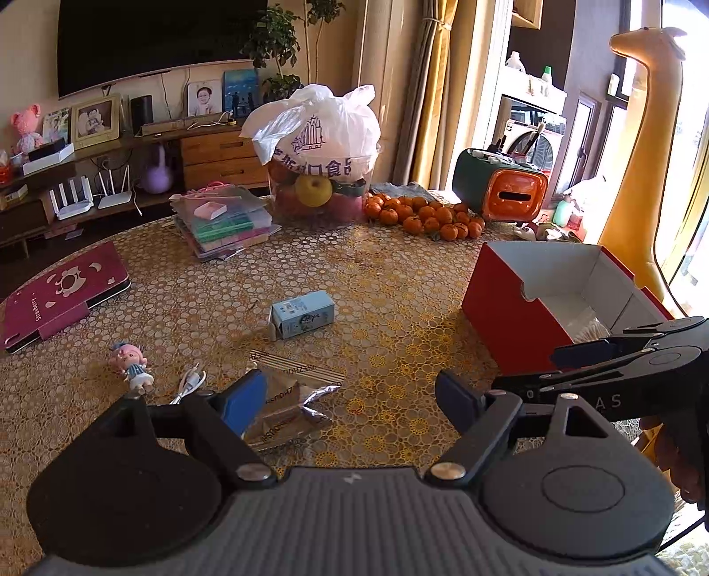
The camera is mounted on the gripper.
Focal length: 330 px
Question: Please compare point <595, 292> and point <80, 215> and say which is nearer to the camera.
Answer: Point <595, 292>.

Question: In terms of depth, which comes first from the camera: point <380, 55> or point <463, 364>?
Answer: Point <463, 364>.

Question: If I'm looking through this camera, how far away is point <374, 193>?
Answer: 30.3in.

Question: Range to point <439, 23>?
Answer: 45.0in.

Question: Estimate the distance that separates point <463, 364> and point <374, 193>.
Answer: 20.3in.

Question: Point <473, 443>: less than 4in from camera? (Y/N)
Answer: Y.

